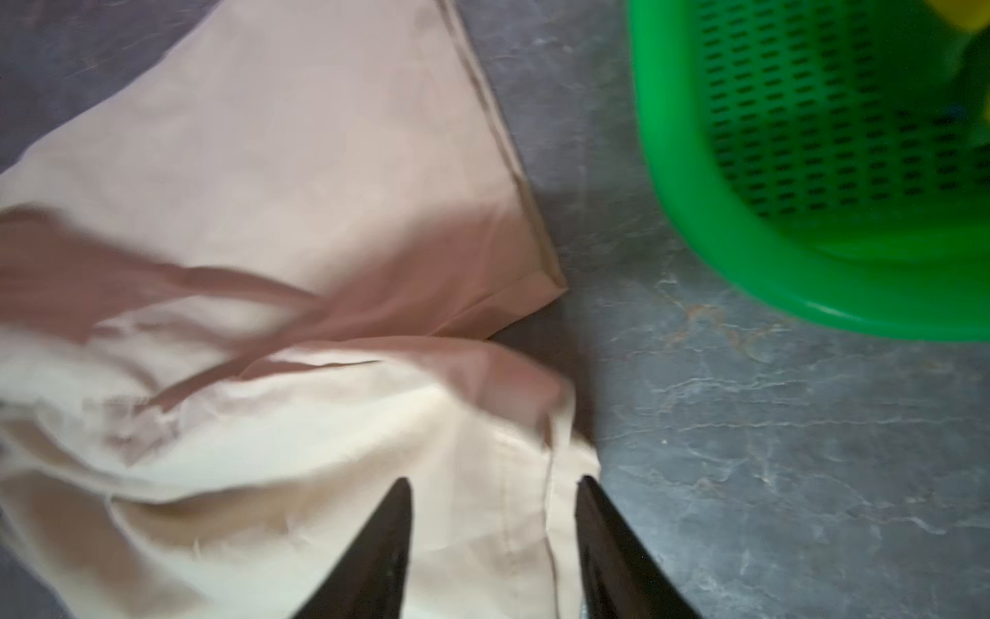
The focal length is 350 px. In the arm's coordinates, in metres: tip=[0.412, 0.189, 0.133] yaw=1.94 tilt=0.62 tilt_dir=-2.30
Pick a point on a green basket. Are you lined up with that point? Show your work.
Green basket: pixel (826, 194)
Where the gripper would land, going straight down: (545, 408)
Gap right in the image: about 0.138 m
Gap up in the image: about 0.103 m
Image right, in the arm's axes = (cos(yaw), sin(yaw)) = (cos(1.94), sin(1.94)) = (-0.361, 0.933)
Image up, in the arm's axes = (-sin(yaw), cos(yaw)) = (-0.933, -0.361)
Move = gap right * image right + gap up * image up = 0.138 * (-0.361, 0.933) + 0.103 * (-0.933, -0.361) = (-0.146, 0.092) m
Target = tip + move = (0.412, 0.189) + (-0.146, 0.092) = (0.266, 0.281) m
Distance to move = sqrt((-0.146)^2 + 0.092^2) = 0.173 m
Lined up (within 0.02 m)? 0.173 >= 0.02, so no
